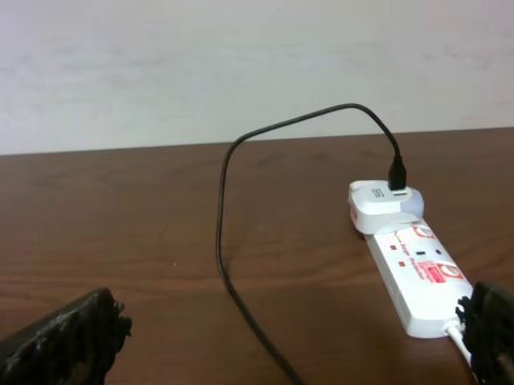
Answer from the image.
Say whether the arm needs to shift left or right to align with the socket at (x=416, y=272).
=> Pretty sure it's right.
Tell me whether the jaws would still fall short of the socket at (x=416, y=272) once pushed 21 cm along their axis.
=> No.
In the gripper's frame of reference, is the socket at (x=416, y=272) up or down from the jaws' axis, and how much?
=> Move 11.3 cm down.
